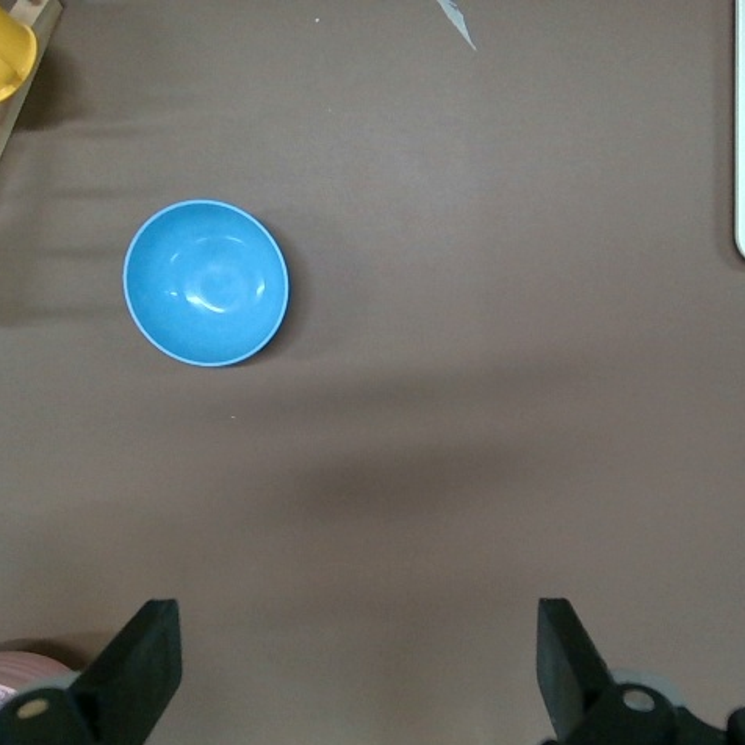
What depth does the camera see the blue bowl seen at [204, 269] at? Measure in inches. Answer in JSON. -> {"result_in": 20.7}
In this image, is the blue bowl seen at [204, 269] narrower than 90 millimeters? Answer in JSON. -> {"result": false}
